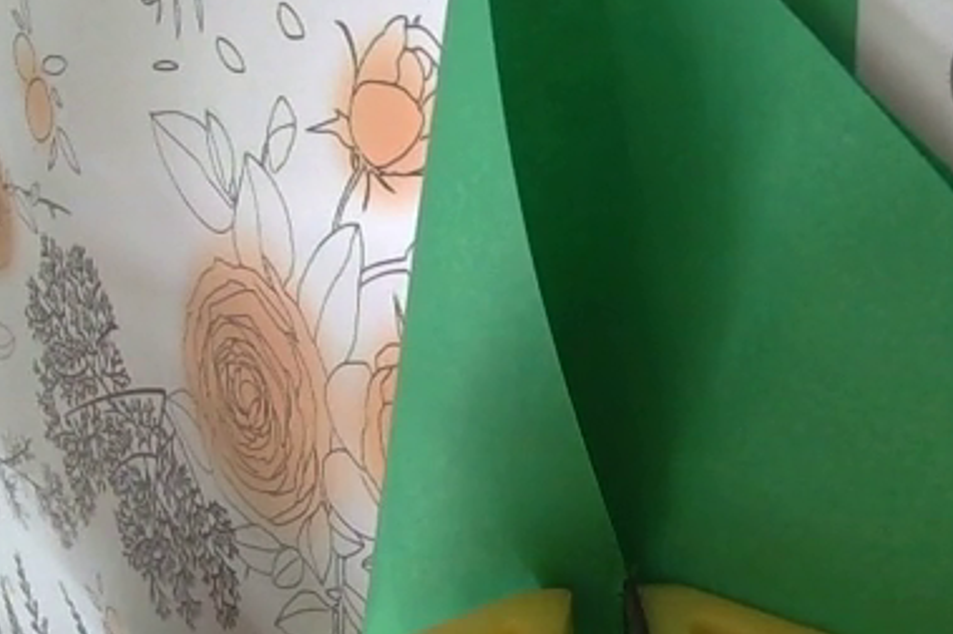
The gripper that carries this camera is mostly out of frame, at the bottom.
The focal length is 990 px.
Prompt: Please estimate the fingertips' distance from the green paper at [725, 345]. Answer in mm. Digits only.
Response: 34

